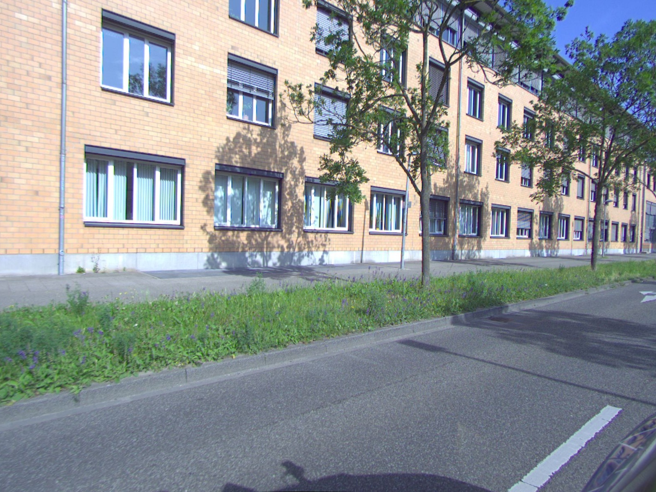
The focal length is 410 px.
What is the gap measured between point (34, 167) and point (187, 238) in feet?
14.1

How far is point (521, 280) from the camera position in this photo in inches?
470

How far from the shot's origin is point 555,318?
8290 millimetres

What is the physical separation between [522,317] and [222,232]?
8.91 metres

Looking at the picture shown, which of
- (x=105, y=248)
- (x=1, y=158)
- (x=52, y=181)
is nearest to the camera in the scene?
(x=1, y=158)

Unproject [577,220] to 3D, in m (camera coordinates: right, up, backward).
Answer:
(21.11, 2.12, -35.82)

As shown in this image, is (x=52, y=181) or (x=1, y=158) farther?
(x=52, y=181)

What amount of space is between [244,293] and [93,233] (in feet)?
18.6

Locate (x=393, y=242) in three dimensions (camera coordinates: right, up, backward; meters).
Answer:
(3.02, 0.15, -19.12)

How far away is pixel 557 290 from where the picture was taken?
1150 cm

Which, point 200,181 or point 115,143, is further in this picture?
point 200,181

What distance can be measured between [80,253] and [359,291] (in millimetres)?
7363

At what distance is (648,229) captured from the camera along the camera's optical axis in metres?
53.0

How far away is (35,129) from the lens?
952 centimetres

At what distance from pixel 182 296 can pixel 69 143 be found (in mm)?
6172

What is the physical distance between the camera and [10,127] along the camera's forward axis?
362 inches

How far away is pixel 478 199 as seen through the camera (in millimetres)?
24392

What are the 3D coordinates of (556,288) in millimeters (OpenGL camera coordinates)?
(6327, -1132, -11708)

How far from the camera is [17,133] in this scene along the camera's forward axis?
9.29 metres

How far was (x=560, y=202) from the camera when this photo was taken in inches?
1302

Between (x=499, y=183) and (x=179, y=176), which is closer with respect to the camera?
(x=179, y=176)

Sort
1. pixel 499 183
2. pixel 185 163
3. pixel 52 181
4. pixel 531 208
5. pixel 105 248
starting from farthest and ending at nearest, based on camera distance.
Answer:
pixel 531 208, pixel 499 183, pixel 185 163, pixel 105 248, pixel 52 181

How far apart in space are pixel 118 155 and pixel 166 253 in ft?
9.78
